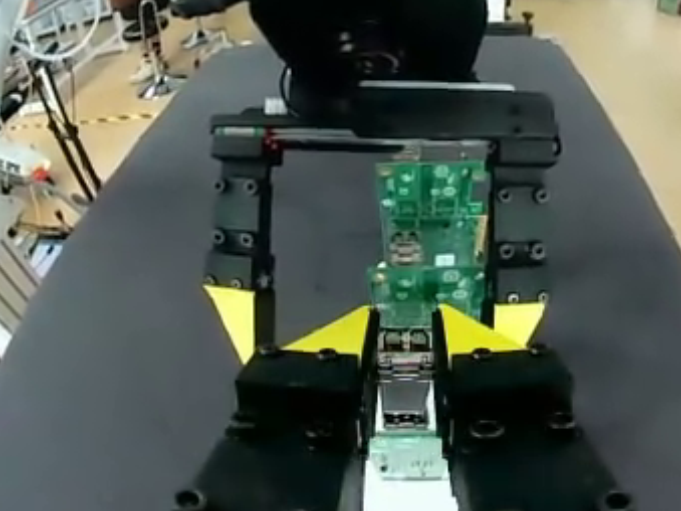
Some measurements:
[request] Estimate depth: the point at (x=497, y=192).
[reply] 15 centimeters
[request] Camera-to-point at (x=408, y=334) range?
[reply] 12 centimeters
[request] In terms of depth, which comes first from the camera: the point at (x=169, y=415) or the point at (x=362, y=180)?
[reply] the point at (x=169, y=415)
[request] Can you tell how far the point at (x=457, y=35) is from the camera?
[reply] 10 centimeters
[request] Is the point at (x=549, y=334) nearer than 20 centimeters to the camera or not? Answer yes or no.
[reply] no
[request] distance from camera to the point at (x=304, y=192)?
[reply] 46 centimeters
